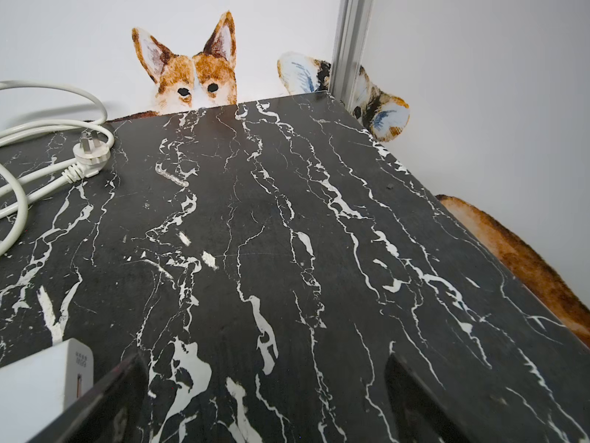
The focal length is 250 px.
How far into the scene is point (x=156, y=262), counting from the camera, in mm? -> 202 mm
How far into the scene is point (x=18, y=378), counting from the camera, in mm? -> 118 mm
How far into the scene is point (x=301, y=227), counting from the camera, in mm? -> 242 mm
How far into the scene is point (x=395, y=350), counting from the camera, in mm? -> 177 mm
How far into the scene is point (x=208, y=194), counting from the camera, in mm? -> 262 mm
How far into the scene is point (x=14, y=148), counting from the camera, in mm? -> 290 mm
